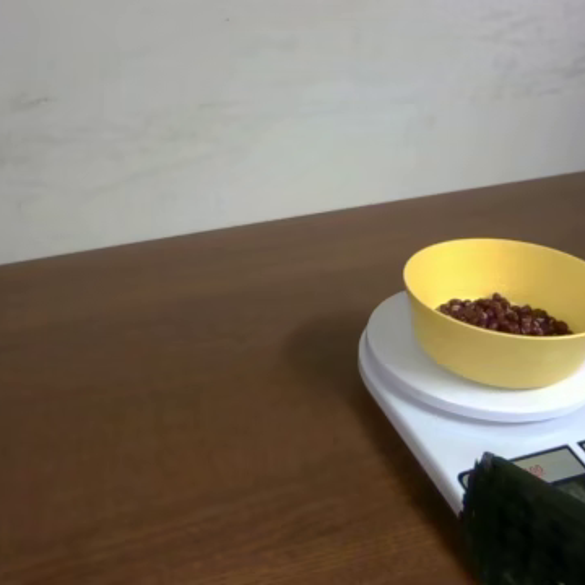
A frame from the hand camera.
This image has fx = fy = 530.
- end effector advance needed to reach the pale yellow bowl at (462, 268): 10.6 inches.
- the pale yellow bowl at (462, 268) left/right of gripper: Right.
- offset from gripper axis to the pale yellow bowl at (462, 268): Right 6.4 inches / down 2.9 inches.
